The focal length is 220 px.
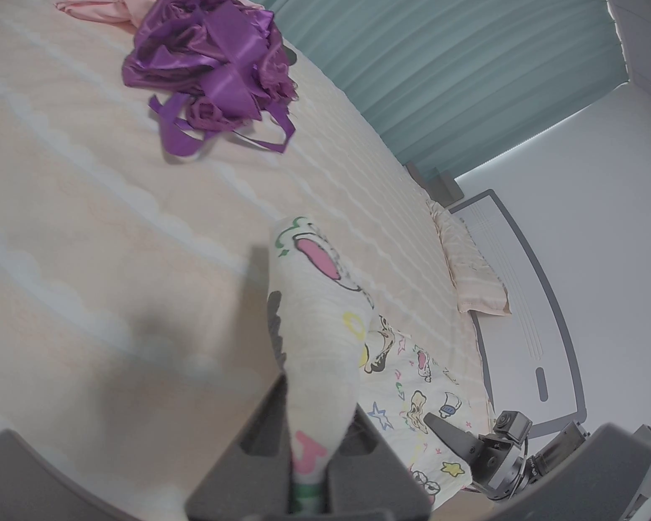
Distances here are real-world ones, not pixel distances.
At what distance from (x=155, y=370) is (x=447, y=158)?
200.0cm

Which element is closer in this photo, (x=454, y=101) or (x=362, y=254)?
(x=362, y=254)

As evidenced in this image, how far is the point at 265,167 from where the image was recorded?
222 mm

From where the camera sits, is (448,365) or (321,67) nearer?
(448,365)

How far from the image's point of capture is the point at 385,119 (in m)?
1.279

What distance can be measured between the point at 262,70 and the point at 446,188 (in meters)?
1.691

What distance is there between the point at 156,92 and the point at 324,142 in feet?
1.011

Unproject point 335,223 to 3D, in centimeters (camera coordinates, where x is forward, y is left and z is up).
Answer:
(28.6, -1.4, 5.0)

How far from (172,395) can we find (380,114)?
1.619 metres

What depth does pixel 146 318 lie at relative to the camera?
0.300 ft

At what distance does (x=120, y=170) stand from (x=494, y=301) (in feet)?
4.069

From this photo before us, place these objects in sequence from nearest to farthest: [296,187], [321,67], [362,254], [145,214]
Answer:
1. [145,214]
2. [296,187]
3. [362,254]
4. [321,67]

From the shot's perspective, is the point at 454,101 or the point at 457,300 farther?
the point at 454,101

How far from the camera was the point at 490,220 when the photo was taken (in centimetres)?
122.6

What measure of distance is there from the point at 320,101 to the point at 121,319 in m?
0.667

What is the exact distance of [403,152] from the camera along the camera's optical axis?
4.906ft

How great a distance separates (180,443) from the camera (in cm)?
7.6

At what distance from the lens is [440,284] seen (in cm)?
64.7

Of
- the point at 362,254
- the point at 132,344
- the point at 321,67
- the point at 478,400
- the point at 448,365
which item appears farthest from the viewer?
the point at 321,67

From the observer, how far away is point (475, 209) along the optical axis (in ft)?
4.370

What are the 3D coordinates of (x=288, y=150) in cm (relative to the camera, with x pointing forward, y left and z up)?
(27.5, 4.9, 15.1)

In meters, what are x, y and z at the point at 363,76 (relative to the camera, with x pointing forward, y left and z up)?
(1.062, -0.249, 1.104)

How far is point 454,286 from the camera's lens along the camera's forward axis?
0.841 meters
